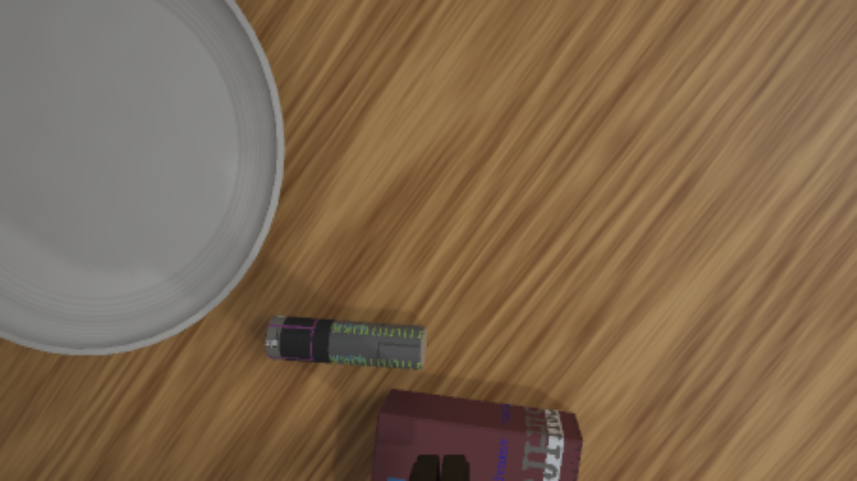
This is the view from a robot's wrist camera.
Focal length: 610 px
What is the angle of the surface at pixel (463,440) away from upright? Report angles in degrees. 90
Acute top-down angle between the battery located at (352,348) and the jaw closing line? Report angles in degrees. 4
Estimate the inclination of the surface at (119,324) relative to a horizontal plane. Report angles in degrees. 22
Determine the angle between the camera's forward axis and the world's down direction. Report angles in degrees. 9
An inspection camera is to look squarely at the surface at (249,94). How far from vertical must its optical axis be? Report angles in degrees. 18
